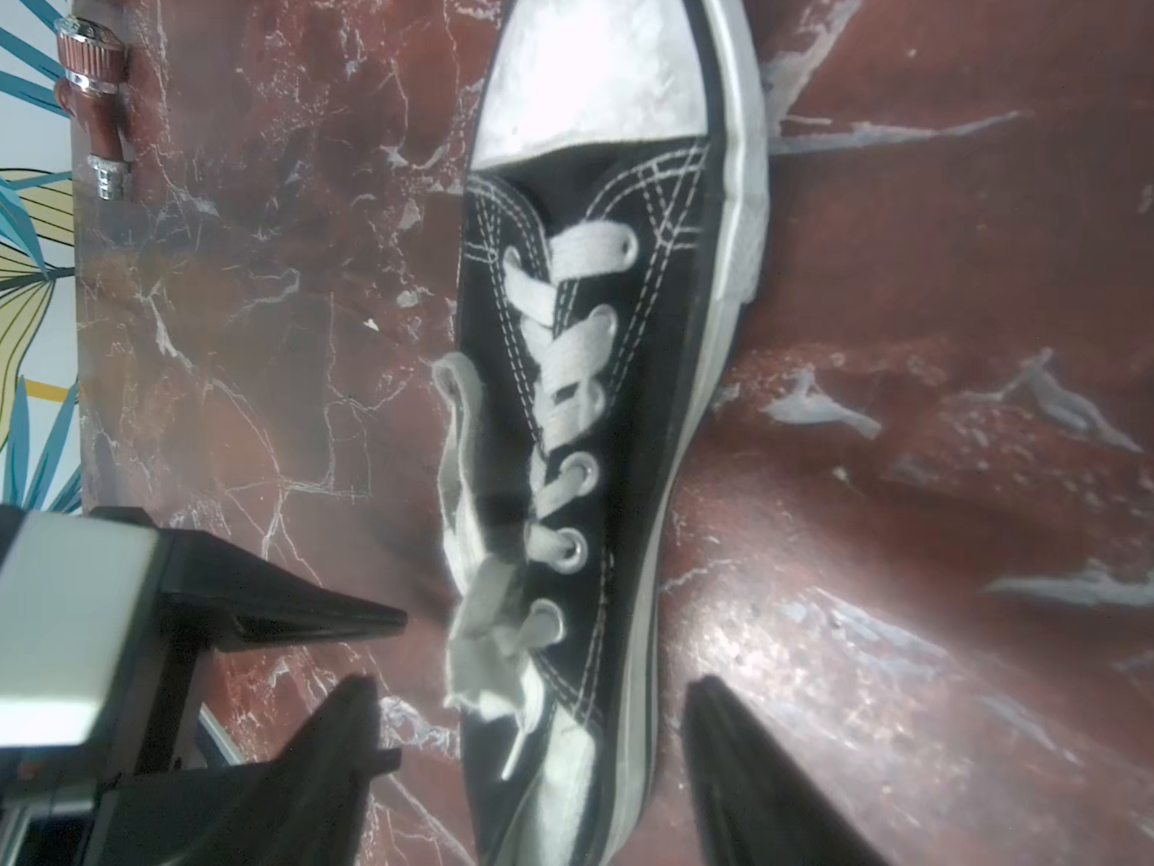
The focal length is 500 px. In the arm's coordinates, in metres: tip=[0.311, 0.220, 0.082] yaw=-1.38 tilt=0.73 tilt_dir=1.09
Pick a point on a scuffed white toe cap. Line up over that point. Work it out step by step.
Scuffed white toe cap: pixel (594, 75)
Spot straight below the gripper: (598, 640)
Offset right in the picture ≈ 0.000 m
Offset up in the picture ≈ 0.121 m
Picture right, in the arm's axes = (cos(yaw), sin(yaw)) = (cos(-1.38), sin(-1.38)) = (0.190, -0.982)
Picture up, in the arm's axes = (-sin(yaw), cos(yaw)) = (0.982, 0.190)
Move = offset right · picture right + offset up · picture up = 0.000 · (0.190, -0.982) + 0.121 · (0.982, 0.190) = (0.119, 0.023) m
New position = tip + move = (0.311, 0.220) + (0.119, 0.023) = (0.430, 0.243) m
Distance to move = √(0.119² + 0.023²) = 0.121 m
Lined up to begin with (within 0.02 m)? 0.121 ≥ 0.02, so no
